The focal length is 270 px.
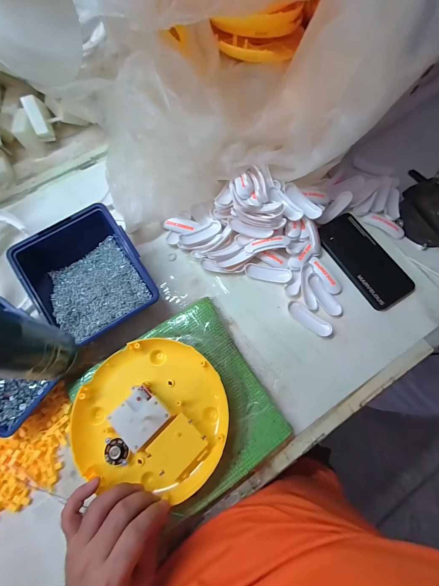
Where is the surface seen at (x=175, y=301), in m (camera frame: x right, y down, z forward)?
(-0.069, 0.014, 0.417)

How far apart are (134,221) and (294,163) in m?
0.251

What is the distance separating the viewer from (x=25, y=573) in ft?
0.984

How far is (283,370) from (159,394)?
6.84 inches

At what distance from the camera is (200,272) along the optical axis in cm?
42.7

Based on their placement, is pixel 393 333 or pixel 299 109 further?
pixel 393 333

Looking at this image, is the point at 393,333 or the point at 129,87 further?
the point at 393,333

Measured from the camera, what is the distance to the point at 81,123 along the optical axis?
1.703 ft

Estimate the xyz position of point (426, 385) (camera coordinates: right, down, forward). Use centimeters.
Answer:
(54.7, 24.4, 69.6)

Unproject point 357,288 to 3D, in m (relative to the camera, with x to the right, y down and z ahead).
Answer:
(0.212, -0.006, 0.408)

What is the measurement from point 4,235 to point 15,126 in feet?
0.627

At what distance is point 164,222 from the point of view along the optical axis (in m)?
0.446

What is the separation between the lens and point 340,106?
289 millimetres

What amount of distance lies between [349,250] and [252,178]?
0.625 feet

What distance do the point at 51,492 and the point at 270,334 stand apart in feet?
1.126

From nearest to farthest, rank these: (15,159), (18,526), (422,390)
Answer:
(18,526), (15,159), (422,390)

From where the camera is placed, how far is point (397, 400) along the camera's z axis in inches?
34.46

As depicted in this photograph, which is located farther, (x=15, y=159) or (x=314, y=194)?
(x=15, y=159)

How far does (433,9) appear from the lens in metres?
0.210

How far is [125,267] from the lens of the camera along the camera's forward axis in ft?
1.257

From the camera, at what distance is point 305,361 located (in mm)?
382

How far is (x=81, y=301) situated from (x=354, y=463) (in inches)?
42.60

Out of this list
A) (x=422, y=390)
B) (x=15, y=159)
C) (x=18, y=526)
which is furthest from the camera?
(x=422, y=390)
